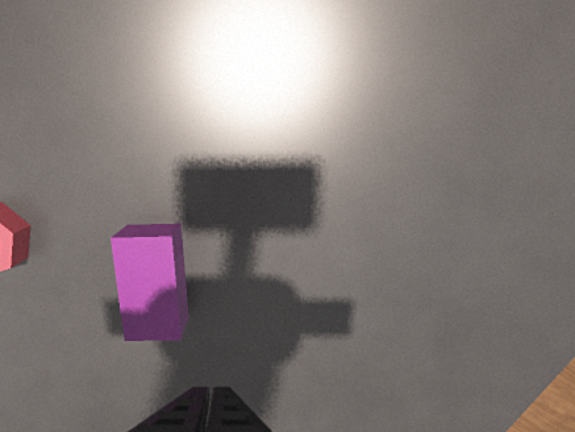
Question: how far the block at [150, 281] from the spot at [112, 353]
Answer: Approximately 69 mm.

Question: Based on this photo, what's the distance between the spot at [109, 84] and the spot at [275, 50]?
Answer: Around 80 mm.

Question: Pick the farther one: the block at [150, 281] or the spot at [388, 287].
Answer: The spot at [388, 287], I'd say.

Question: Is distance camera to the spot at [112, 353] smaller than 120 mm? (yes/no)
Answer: no

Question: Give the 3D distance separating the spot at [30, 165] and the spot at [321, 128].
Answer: approx 147 mm

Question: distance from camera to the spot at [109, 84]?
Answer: About 191 mm.

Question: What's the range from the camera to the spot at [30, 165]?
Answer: Approximately 195 mm.

